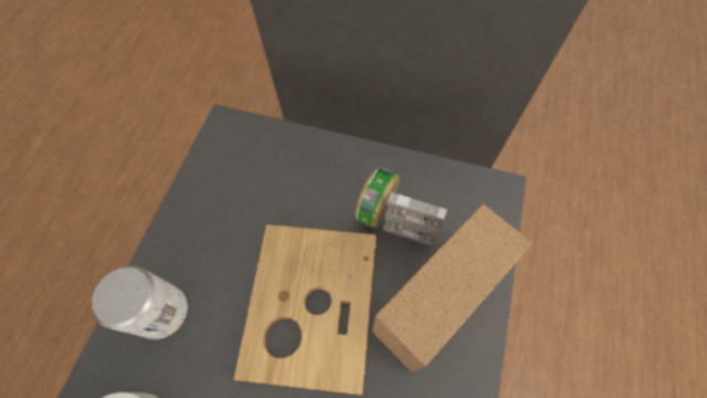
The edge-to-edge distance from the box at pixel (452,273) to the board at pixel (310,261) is 0.007m.
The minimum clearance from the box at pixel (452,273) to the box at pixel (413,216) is 0.024m.
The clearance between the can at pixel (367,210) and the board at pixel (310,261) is 0.011m.
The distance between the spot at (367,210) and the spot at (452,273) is 0.156m.
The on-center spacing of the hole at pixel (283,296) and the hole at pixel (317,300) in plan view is 0.048m.
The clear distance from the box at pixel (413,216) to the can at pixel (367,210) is 0.005m.
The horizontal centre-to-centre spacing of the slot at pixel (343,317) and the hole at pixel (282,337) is 0.086m.
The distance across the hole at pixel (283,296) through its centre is 0.017m.
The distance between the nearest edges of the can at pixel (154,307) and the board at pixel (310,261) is 0.089m.
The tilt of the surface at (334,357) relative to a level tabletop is 0°.
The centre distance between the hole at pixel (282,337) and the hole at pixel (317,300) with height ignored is 0.066m.
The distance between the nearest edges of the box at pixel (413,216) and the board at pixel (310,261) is 0.018m.
